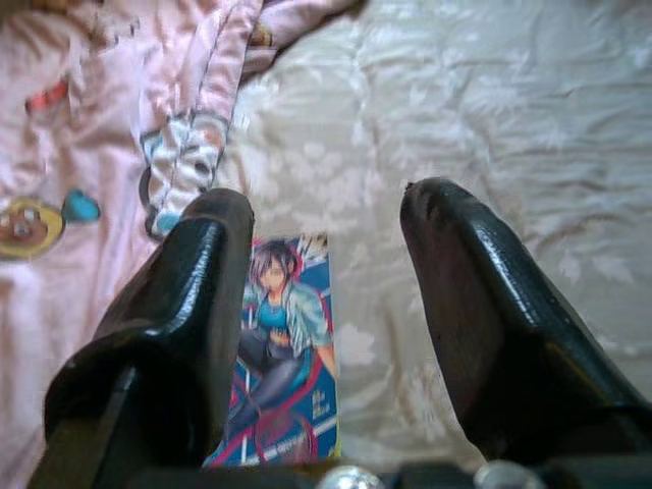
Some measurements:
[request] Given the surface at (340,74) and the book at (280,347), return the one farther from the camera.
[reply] The surface at (340,74)
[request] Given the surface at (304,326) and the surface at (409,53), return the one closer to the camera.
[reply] The surface at (304,326)
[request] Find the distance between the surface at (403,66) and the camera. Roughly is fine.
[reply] 63 centimetres
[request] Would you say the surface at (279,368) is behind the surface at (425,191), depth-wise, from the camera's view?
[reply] Yep
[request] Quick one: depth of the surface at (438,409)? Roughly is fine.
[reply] 33 centimetres
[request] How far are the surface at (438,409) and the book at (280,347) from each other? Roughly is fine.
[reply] 14 centimetres
